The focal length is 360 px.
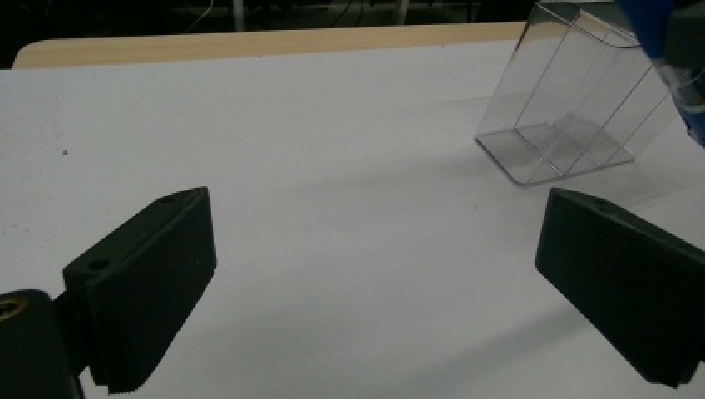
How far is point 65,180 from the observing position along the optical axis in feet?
0.68

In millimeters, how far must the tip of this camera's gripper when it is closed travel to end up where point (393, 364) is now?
89

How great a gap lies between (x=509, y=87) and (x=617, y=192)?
0.381 ft

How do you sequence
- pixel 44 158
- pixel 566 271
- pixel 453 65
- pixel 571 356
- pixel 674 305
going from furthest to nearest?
pixel 453 65
pixel 44 158
pixel 571 356
pixel 566 271
pixel 674 305

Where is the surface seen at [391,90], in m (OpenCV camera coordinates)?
(0.034, -0.096, 0.318)

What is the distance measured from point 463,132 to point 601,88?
0.10 meters

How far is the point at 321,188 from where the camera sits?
22.9cm

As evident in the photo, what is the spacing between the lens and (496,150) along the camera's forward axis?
27.2cm

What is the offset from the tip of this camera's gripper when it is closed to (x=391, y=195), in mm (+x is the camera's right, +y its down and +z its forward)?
(15, -5, 121)

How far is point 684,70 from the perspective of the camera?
5.01 inches

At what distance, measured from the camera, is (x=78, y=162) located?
21.9cm

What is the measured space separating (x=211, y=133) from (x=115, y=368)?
21.1 centimetres

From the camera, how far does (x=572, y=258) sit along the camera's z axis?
0.09m

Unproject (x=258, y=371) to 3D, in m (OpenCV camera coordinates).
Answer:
(-0.040, 0.074, 0.154)

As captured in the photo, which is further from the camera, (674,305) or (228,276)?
(228,276)

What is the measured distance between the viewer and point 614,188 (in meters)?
0.26

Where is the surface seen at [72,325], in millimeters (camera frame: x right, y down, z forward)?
(-45, 20, 57)

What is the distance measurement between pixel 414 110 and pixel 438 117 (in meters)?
0.02

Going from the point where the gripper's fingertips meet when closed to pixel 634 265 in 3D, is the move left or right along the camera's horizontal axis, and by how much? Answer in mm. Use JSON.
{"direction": "right", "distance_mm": 50}

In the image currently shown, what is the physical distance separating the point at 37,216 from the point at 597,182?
0.36 meters

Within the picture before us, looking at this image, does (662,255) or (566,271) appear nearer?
(662,255)

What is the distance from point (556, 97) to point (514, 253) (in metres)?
0.10

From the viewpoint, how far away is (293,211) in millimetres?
214

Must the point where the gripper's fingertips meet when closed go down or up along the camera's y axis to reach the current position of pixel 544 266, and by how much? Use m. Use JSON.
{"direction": "down", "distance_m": 0.017}

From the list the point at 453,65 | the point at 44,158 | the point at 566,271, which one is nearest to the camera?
the point at 566,271

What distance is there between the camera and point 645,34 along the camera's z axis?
0.12 m

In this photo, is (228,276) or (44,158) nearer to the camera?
(228,276)
